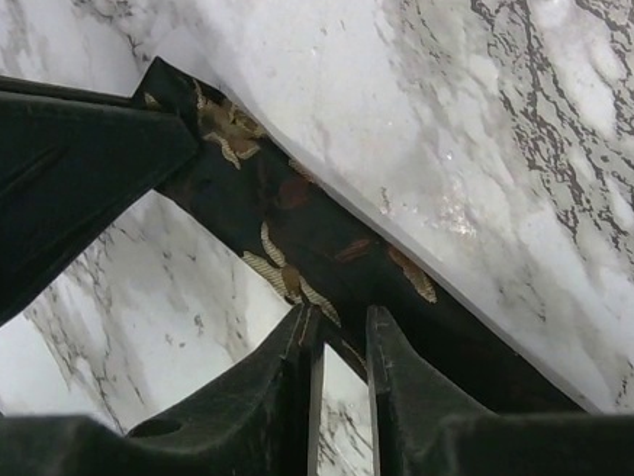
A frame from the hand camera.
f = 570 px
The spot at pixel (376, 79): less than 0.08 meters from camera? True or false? false
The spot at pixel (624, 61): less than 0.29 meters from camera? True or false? true
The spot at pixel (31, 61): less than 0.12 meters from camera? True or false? false
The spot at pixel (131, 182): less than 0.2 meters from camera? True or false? true
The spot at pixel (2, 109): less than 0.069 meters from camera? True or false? false
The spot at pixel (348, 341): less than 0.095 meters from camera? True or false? false
